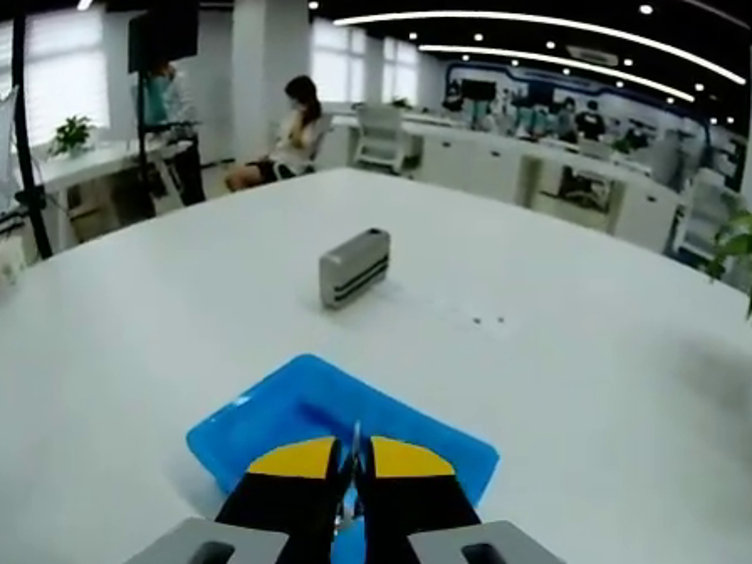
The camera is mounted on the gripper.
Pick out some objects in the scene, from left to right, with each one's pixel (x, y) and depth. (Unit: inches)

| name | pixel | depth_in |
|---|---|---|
| white desk | [57, 175] | 58.6 |
| green potted plant | [73, 136] | 87.1 |
| gray rectangular box | [348, 271] | 16.1 |
| office chair | [381, 145] | 115.2 |
| computer monitor | [477, 91] | 189.8 |
| white desk | [499, 167] | 91.4 |

